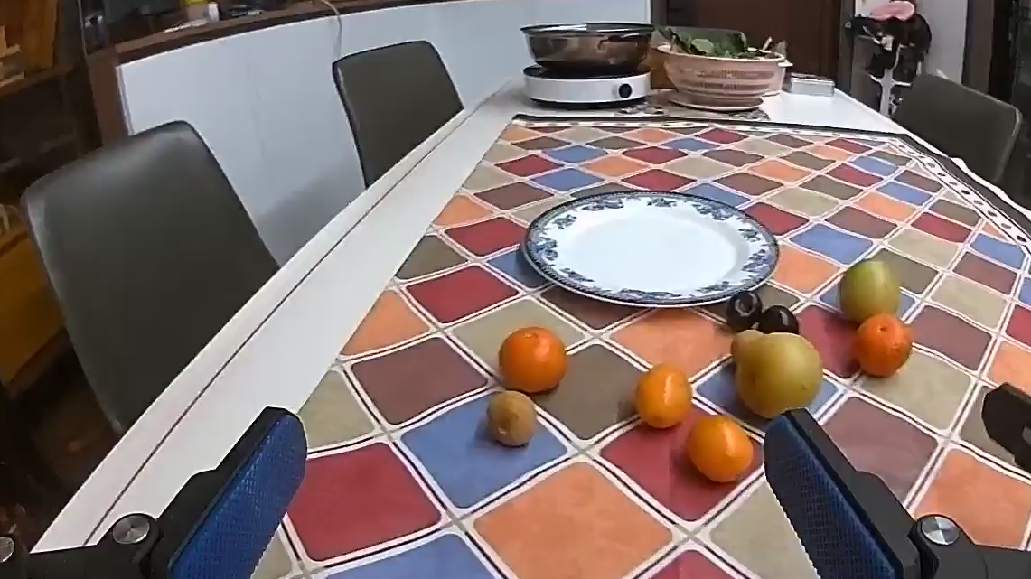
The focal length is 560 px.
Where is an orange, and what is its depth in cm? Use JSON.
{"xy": [533, 357], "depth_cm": 31.2}
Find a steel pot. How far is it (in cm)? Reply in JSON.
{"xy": [604, 47], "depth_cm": 95.1}
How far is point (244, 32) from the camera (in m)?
1.042
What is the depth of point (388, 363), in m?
0.355
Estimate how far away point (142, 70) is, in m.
0.770
